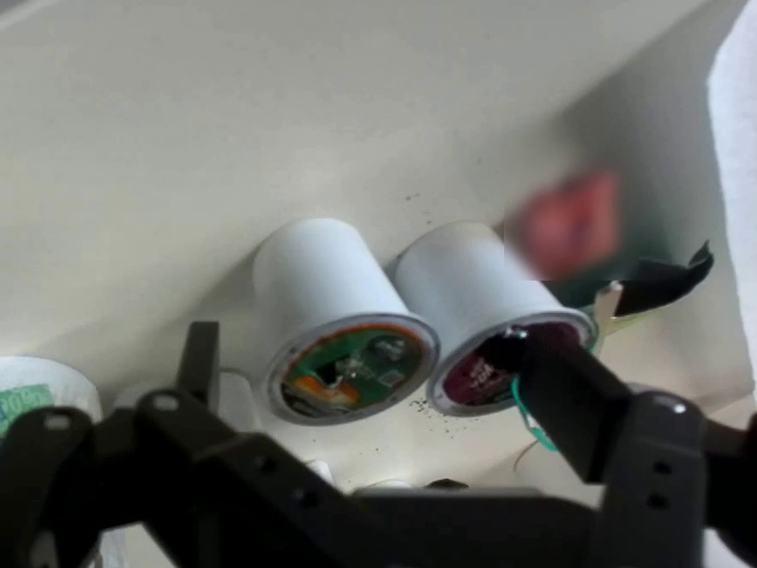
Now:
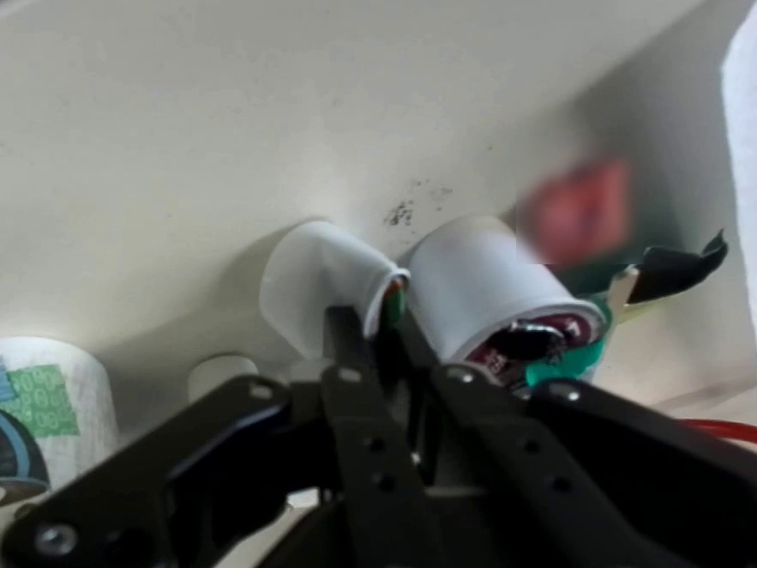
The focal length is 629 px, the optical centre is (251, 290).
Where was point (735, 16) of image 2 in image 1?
[719, 30]
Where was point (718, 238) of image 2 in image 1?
[704, 249]
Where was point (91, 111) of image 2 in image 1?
[78, 128]
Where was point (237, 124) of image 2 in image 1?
[226, 141]
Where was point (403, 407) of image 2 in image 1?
moved
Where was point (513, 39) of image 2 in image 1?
[500, 54]
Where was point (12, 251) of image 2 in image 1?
[0, 270]
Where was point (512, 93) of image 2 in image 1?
[500, 107]
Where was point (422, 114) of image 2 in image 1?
[411, 129]
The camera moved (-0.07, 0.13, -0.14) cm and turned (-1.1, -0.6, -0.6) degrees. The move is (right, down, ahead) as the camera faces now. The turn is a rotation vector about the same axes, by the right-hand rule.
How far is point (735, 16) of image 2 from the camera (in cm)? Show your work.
In image 1: (719, 30)
Lens distortion: small
With the camera's turn undone = (719, 30) rotated by (1.1, 0.6, 0.6) degrees = (736, 19)
Shift in y = 19 - 16 = 3 px, too small to triangulate
Depth: about 15.4 cm
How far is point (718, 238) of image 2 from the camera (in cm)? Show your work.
In image 1: (704, 249)
Lens distortion: small
With the camera's turn undone = (704, 249) rotated by (1.1, 0.6, 0.6) degrees = (715, 241)
Shift in x = 715 - 718 = -3 px, too small to triangulate
Depth: about 20.6 cm
